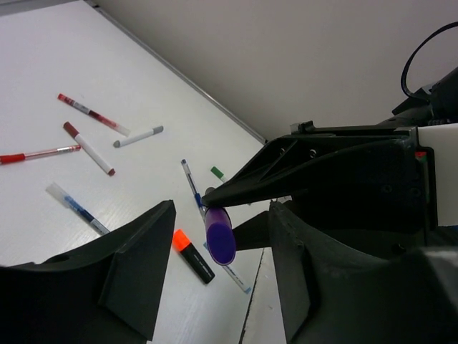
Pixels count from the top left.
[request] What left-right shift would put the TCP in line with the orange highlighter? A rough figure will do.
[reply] left by 0.08 meters
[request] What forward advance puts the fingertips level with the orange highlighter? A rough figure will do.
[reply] approximately 0.14 meters
